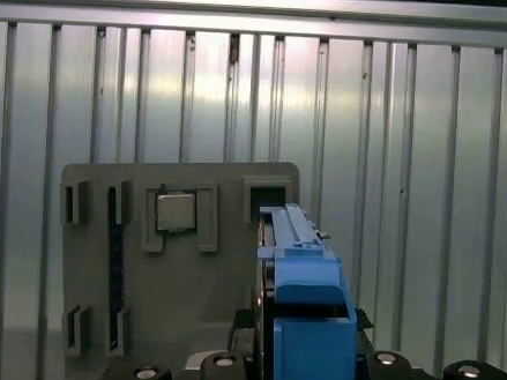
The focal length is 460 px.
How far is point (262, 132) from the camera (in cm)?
41.0
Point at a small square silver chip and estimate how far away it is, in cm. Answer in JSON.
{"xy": [173, 211], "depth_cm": 39.1}
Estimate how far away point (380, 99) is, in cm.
41.2
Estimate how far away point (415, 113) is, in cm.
41.3
